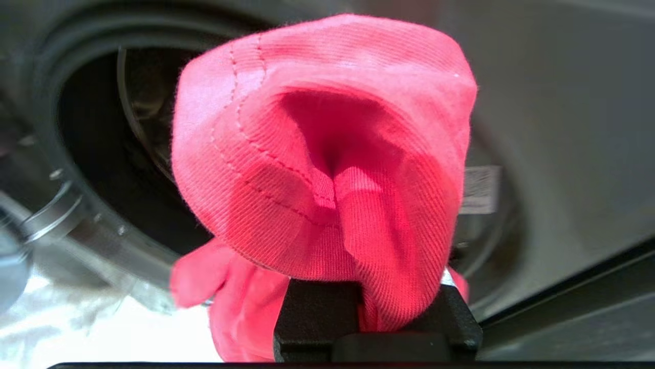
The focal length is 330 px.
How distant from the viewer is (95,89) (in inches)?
14.83

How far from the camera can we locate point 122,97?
421 millimetres
